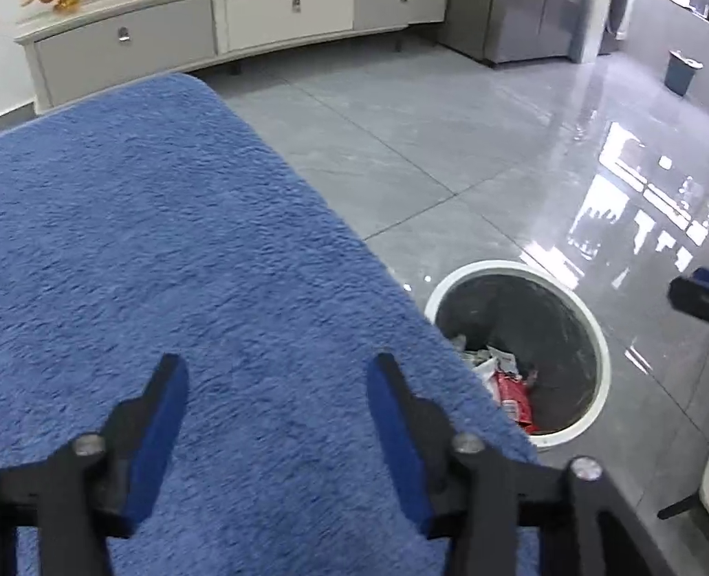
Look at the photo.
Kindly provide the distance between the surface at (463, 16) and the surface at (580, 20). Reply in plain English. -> Straight-line distance, the surface at (463, 16) to the surface at (580, 20): 95.5 cm.
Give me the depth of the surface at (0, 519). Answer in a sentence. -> By my estimate, the surface at (0, 519) is 5.1 cm from the camera.
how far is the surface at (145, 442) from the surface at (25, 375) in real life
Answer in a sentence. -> Measured point to point, the surface at (25, 375) and the surface at (145, 442) are 13.7 cm apart.
